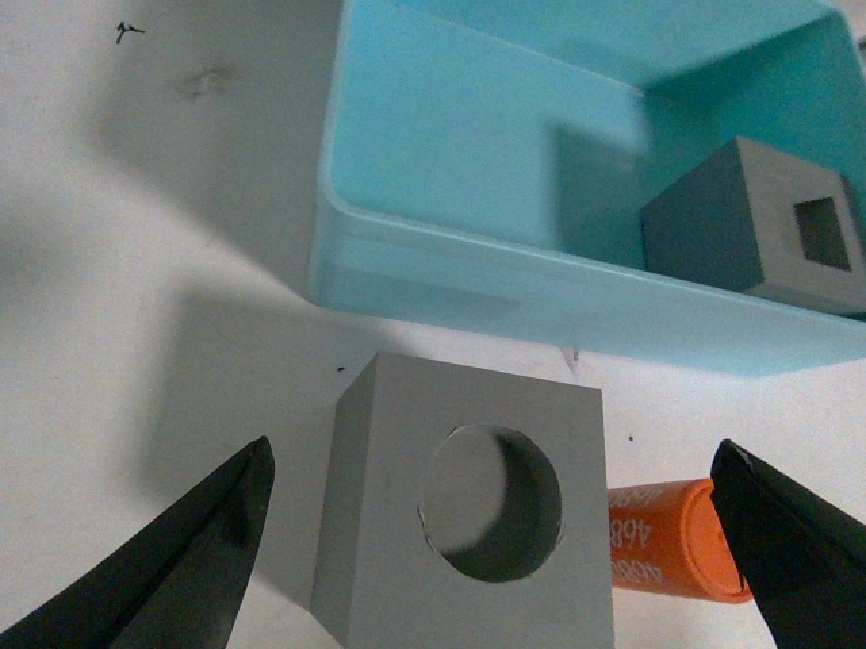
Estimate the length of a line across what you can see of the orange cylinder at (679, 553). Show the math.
Physical size ~ 4.3 cm
Opposite edges: (673, 481), (683, 597)
Size in the image = sqrt((683 - 673)**2 + (597 - 481)**2) = 116 px
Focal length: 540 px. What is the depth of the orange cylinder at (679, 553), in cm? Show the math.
Depth = focal length * physical size / size in the image = 540 * 4.3 / 116 = 20.0 cm
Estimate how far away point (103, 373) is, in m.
0.22
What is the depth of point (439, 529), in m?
0.18
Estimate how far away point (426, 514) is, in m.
0.18
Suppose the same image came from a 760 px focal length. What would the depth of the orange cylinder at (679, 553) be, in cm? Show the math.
Depth = focal length * physical size / size in the image = 760 * 4.3 / 116 = 28.2 cm
